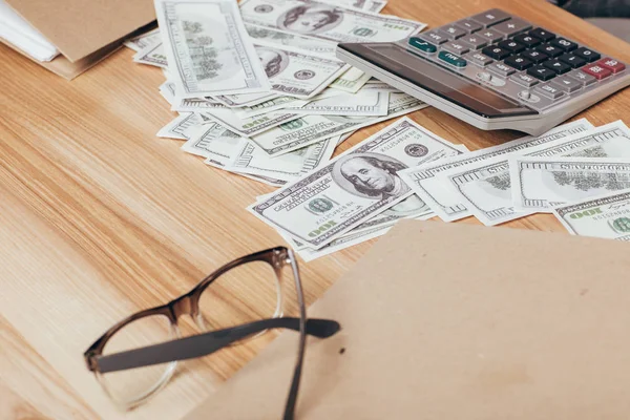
[request] Bigger in real life: the calculator keypad at column 517, row 59 or the eyeglasses temple arm at column 206, row 343?
[reply] the calculator keypad
[request] Depth of the eyeglasses temple arm at column 206, row 343 from the viewer?
[reply] 66.1 cm
[request] How much does the calculator at column 495, row 71 measure along its longest side?
[reply] 21.1 cm
[request] Length of the calculator display screen at column 438, row 81 (longest side)?
[reply] 14.7 cm
[request] Guess how far the calculator display screen at column 438, row 81 is from the lens.
[reply] 84.7 cm
